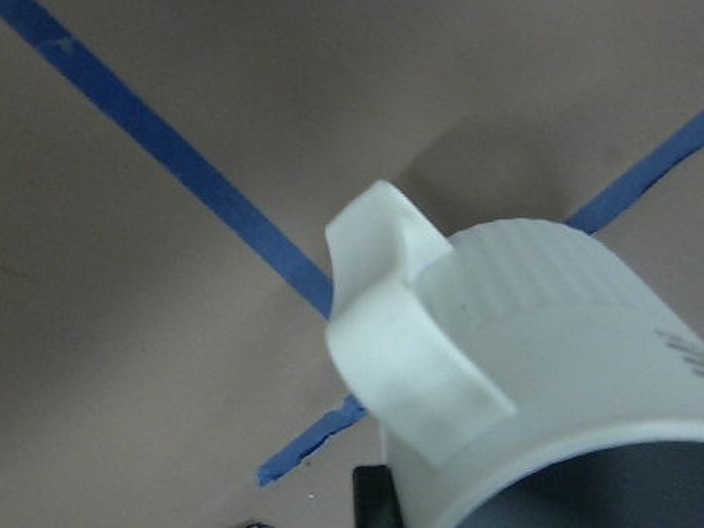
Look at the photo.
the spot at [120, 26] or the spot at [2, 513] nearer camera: spot at [120, 26]
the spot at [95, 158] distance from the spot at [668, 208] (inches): 6.8
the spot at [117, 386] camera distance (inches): 9.3
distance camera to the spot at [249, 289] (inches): 8.9
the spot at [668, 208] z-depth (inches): 9.0
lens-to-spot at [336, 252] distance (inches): 7.8
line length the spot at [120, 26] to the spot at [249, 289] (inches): 3.3
